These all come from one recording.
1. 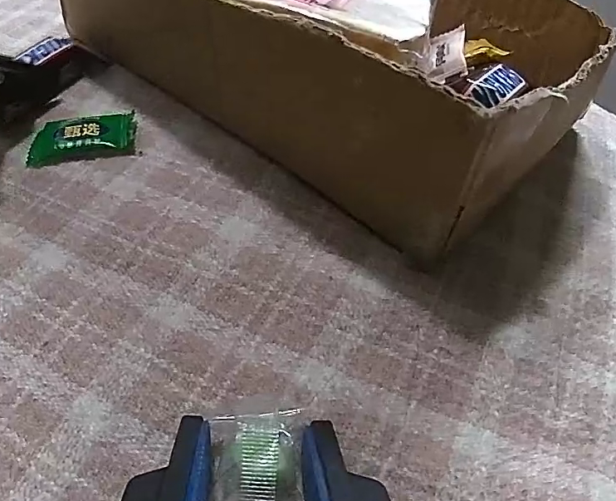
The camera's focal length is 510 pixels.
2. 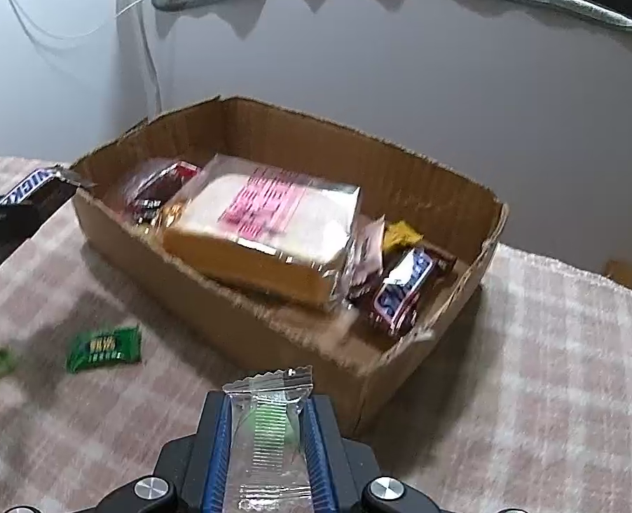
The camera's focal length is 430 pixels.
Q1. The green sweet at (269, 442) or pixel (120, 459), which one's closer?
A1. The green sweet at (269, 442) is closer to the camera.

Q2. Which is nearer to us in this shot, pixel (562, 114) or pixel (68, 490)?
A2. Pixel (68, 490) is nearer.

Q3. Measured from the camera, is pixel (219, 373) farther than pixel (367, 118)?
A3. no

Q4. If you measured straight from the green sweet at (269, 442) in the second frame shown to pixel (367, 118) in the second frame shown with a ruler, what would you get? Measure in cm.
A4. 67.3 centimetres

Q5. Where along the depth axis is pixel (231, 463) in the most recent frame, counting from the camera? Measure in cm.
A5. That's 10.6 centimetres.

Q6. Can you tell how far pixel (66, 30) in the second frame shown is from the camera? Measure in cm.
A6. 54.1 centimetres, roughly.

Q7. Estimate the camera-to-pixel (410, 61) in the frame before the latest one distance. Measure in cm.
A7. Pixel (410, 61) in the frame before the latest one sits about 19.5 centimetres away.

